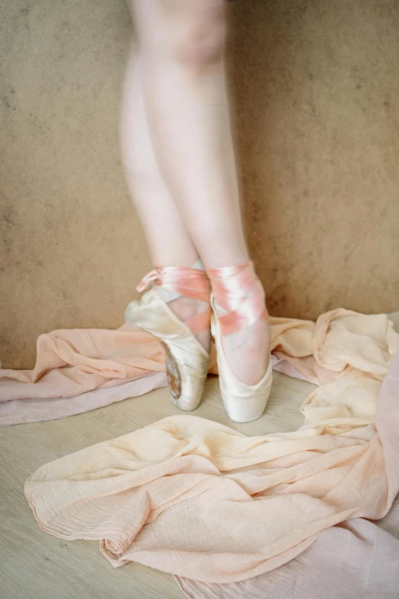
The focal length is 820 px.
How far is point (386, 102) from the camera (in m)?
1.516
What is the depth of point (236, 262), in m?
1.204
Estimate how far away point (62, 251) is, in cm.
139.9
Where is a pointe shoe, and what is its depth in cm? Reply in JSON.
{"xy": [236, 318], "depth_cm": 120.9}
